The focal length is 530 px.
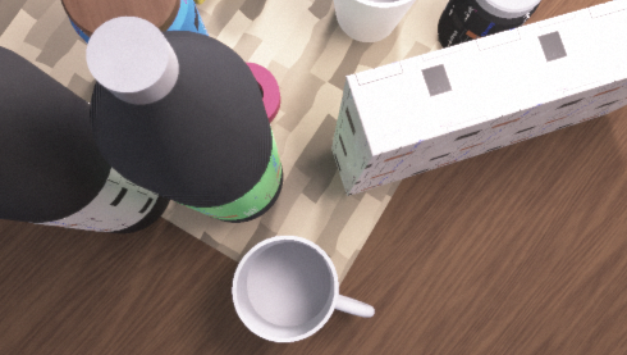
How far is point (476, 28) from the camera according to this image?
46.1cm

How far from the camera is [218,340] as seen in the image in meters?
0.497

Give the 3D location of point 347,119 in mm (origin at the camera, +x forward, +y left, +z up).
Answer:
(364, -24, 39)

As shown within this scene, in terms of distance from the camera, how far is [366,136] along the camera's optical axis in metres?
0.311

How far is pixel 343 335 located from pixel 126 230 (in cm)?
21.7

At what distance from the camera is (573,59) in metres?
0.319

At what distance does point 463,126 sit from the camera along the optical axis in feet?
1.024

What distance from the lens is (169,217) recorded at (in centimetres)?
51.3

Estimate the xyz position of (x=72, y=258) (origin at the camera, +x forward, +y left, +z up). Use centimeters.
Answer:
(50.8, 21.7, -7.4)

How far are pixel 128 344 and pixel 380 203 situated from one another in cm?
26.4

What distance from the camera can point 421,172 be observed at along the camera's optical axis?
51.5 centimetres

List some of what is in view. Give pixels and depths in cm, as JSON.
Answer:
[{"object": "mug", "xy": [289, 290], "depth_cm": 50.0}]

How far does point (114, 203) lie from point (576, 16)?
336 millimetres

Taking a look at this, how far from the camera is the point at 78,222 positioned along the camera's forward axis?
385 millimetres
